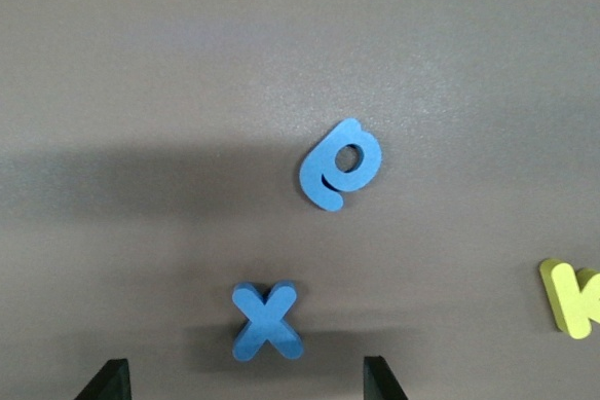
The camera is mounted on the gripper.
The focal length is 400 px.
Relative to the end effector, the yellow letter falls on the right.
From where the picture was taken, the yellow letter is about 156 millimetres away.
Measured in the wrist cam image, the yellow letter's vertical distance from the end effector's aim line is 29 millimetres up.
